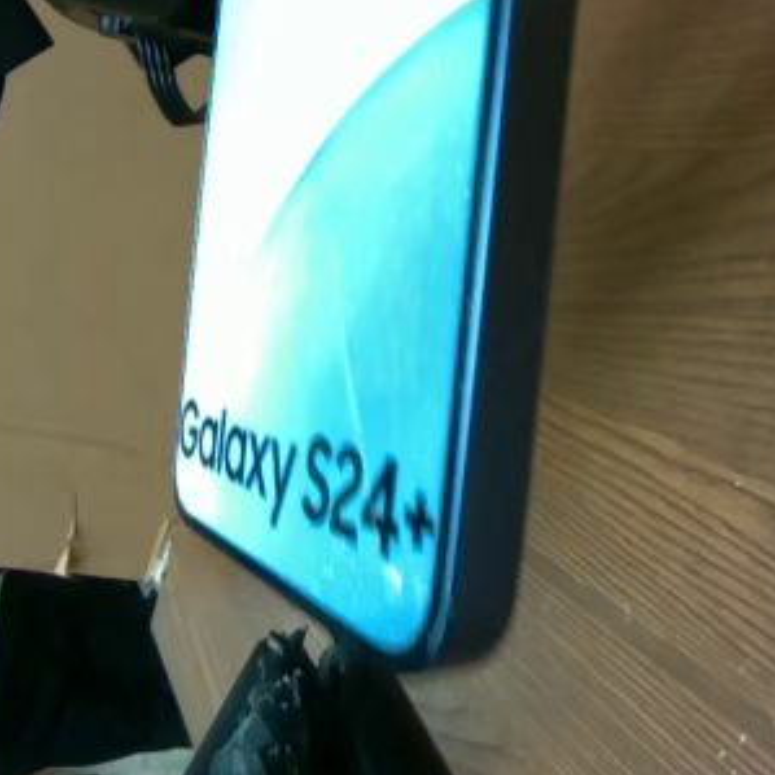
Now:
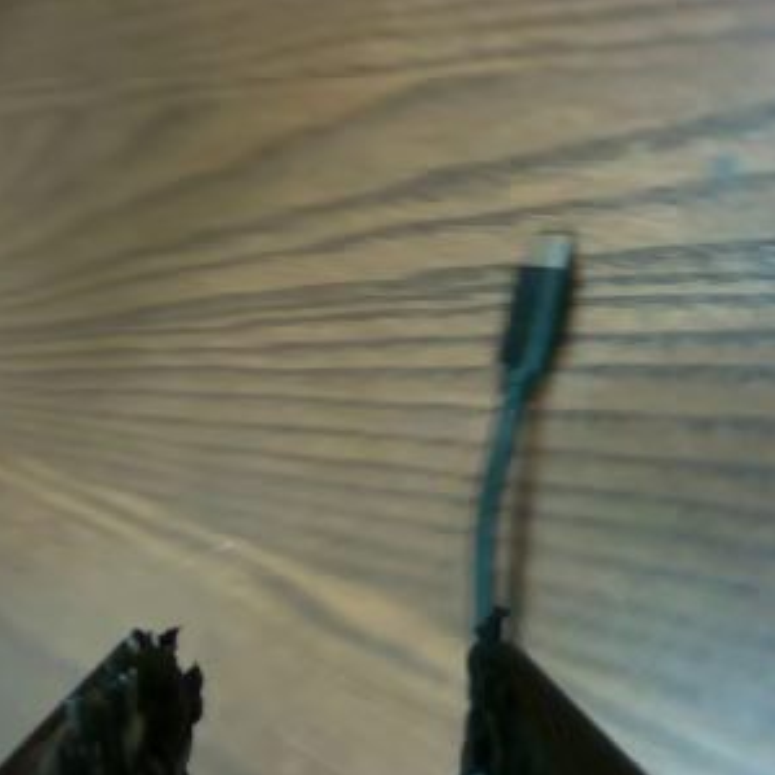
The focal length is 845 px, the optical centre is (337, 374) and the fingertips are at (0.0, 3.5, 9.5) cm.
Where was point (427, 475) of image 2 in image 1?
out of view
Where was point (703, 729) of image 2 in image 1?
out of view
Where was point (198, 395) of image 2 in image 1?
[753, 366]
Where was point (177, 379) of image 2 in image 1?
[737, 353]
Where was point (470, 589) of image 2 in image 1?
out of view
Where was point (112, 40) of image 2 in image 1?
[769, 106]
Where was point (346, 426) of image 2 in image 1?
out of view
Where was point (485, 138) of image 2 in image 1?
out of view
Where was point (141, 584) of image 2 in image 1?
[642, 504]
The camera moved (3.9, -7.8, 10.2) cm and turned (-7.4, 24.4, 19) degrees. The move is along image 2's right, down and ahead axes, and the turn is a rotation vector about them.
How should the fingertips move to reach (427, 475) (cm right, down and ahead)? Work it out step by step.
Match in image 1: out of view, so can't triangulate
Estimated depth ≈ 19.2 cm
Right of the camera = (x - centre x) · depth / focal length = (427 - 337) · 19.2 / 845 = 2.0 cm
Down from the camera = (y - centre y) · depth / focal length = (475 - 374) · 19.2 / 845 = 2.3 cm
Offset = (right, down, depth) - fingertips = (2.0, 2.3, 19.2) - (0.0, 3.5, 9.5) = (2.0, -1.2, 9.7) cm
Is that point where the fingertips would close? no
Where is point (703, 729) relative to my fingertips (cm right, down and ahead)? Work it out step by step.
Match in image 1: out of view, so can't triangulate
Estimated depth ≈ 15.9 cm
Right of the camera = (x - centre x) · depth / focal length = (703 - 337) · 15.9 / 845 = 6.9 cm
Down from the camera = (y - centre y) · depth / focal length = (729 - 374) · 15.9 / 845 = 6.7 cm
Offset = (right, down, depth) - fingertips = (6.9, 6.7, 15.9) - (0.0, 3.5, 9.5) = (6.9, 3.2, 6.4) cm
Is that point where the fingertips would close? no
